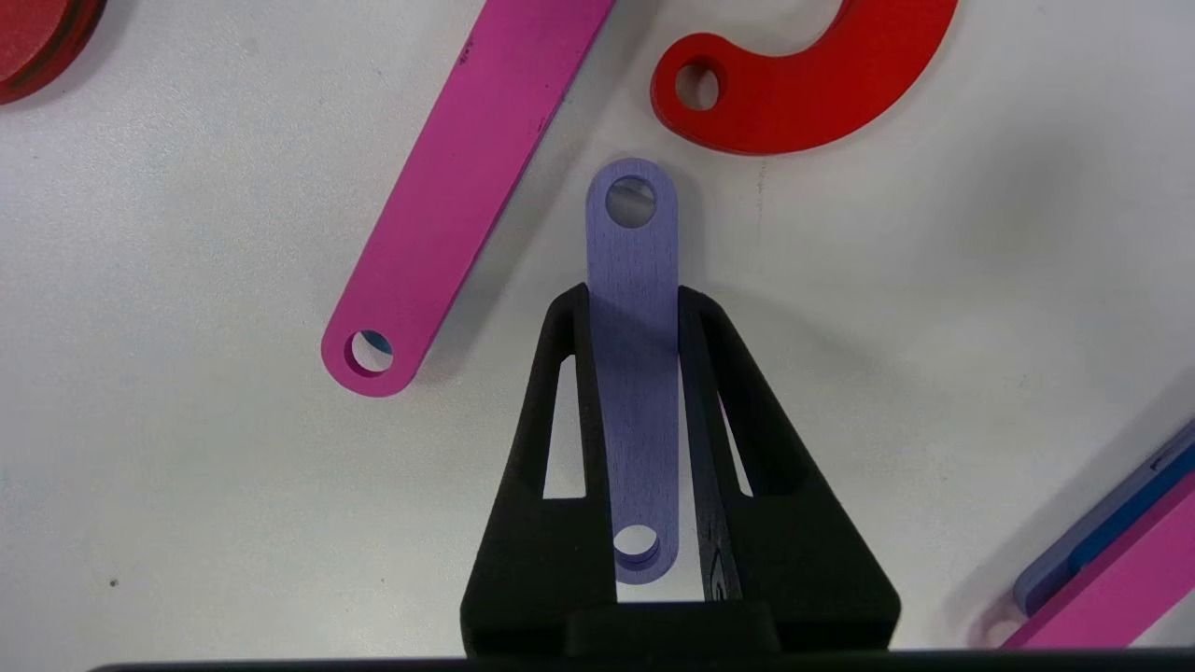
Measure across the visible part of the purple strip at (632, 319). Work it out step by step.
Real span ≈ 9.0 cm
Opposite edges: (632, 158), (632, 583)
Apparent span = 583 − 158 = 425 px
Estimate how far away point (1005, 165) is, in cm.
12.5
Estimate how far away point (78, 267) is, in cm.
12.7
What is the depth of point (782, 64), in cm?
11.4
